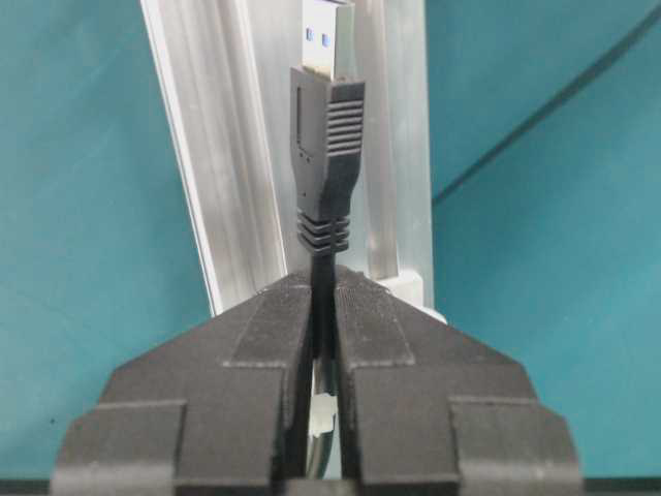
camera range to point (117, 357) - 8 inches
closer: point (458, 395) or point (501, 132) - point (458, 395)
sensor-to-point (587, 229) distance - 9 inches
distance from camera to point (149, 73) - 7 inches
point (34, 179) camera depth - 7 inches
